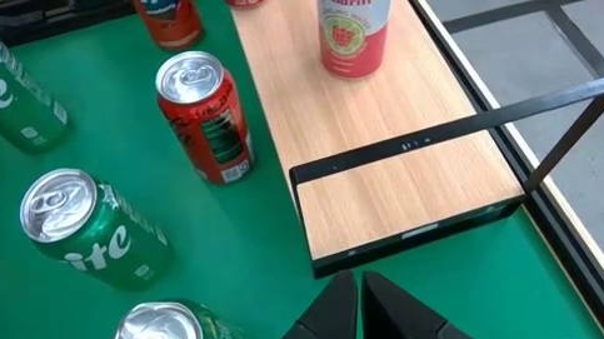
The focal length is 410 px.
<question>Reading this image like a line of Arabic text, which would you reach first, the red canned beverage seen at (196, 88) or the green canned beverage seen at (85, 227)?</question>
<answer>the red canned beverage</answer>
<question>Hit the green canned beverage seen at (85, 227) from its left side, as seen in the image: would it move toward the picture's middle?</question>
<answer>yes</answer>
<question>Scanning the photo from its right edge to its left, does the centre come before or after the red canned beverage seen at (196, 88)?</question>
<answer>before</answer>
